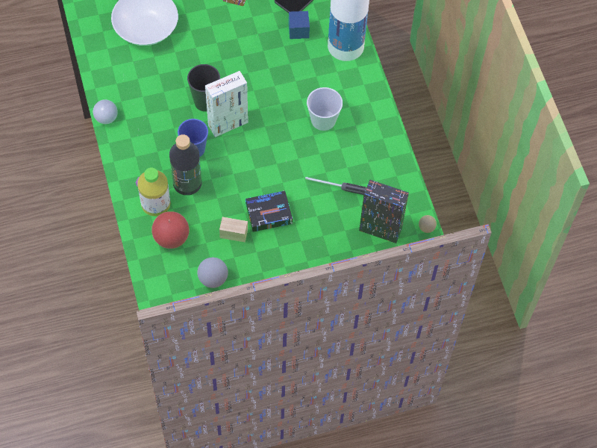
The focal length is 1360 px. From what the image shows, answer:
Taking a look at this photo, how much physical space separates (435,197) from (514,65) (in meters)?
0.74

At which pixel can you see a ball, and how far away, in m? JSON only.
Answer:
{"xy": [105, 111], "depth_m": 3.131}

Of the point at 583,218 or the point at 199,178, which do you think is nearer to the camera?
the point at 199,178

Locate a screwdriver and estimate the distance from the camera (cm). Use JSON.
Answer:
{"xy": [344, 186], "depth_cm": 309.5}

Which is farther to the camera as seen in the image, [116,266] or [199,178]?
[116,266]

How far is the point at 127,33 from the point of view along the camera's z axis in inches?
129.25

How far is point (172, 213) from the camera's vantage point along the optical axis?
2996 millimetres

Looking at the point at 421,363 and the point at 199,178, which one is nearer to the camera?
the point at 199,178

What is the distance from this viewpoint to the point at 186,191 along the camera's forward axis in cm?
308.0

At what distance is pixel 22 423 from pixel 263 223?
99.2cm

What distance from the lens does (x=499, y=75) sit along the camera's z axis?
3377 mm

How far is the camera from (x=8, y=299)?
12.264 ft

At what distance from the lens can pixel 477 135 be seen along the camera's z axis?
3683 mm

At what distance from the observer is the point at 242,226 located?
3.02m

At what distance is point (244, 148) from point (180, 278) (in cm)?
35.6

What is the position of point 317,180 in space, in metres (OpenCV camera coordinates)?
(0.043, -0.100, 3.107)

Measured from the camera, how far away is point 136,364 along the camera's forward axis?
3661 mm

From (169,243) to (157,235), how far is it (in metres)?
0.03

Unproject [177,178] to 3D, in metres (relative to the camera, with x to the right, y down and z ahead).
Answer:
(-0.270, -0.102, 3.035)
